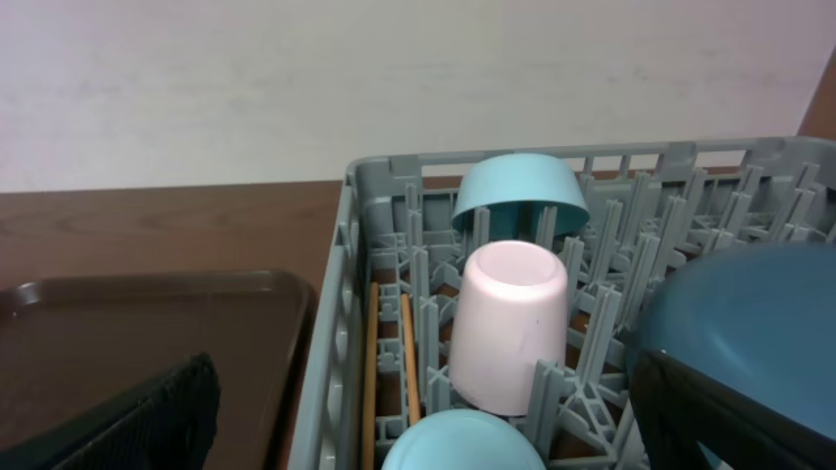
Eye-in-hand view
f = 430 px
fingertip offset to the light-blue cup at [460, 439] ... Right by 1.6 centimeters, then down by 5.1 centimeters, then forward by 2.8 centimeters
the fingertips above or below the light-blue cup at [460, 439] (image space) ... Above
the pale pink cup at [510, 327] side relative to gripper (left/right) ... Right
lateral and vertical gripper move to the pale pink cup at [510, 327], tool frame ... Right by 4.9 centimeters, then down by 6.5 centimeters
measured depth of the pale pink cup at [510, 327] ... 22.0 centimeters
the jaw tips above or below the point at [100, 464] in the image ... Above
